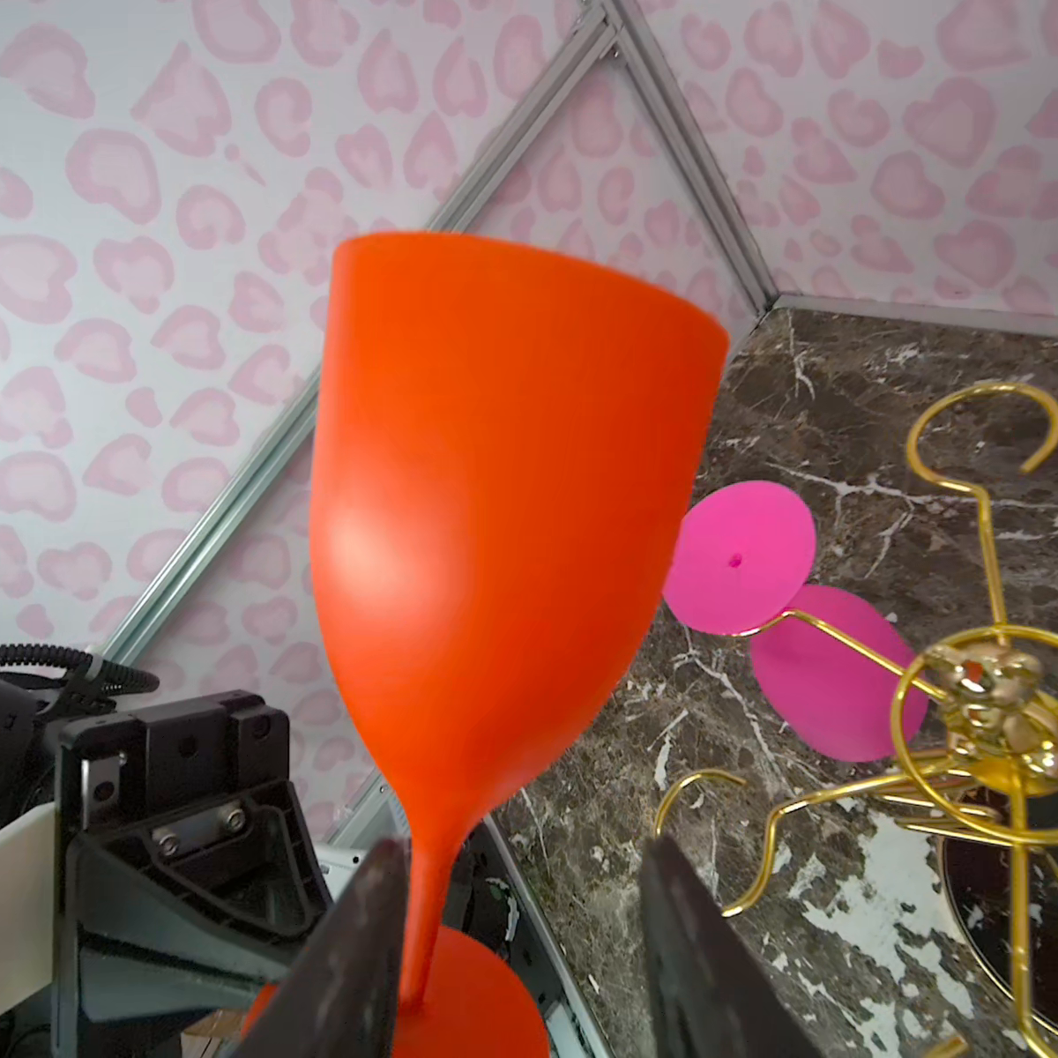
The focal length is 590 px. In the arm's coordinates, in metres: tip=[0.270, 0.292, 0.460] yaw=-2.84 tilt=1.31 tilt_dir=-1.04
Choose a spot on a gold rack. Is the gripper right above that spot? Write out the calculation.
Gold rack: pixel (1019, 751)
Spot straight below the gripper: (1009, 1050)
Offset right in the image ≈ 0.073 m
Offset up in the image ≈ 0.049 m
Image right, in the arm's axes = (cos(yaw), sin(yaw)) = (cos(-2.84), sin(-2.84)) = (-0.955, -0.297)
Image up, in the arm's axes = (-sin(yaw), cos(yaw)) = (0.297, -0.955)
Move = offset right * image right + offset up * image up = 0.073 * (-0.955, -0.297) + 0.049 * (0.297, -0.955) = (-0.055, -0.068) m
Target = tip + move = (0.270, 0.292) + (-0.055, -0.068) = (0.215, 0.224) m
Distance to move = sqrt((-0.055)^2 + (-0.068)^2) = 0.087 m
Lined up (within 0.02 m)? 0.087 >= 0.02, so no
